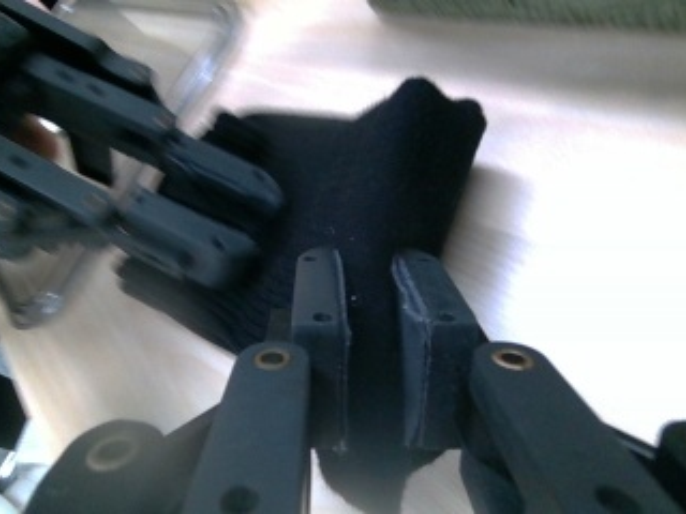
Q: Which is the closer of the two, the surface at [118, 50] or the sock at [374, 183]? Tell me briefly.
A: The sock at [374, 183], I think.
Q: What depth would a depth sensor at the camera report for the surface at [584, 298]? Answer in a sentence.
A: That's 11.0 cm.
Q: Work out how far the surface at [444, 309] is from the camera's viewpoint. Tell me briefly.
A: 7.5 cm from the camera.
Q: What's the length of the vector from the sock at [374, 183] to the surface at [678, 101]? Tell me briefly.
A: Around 7.6 cm.
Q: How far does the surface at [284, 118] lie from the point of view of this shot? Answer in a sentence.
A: It's roughly 18.4 cm from the lens.
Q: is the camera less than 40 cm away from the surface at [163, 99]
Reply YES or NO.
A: YES
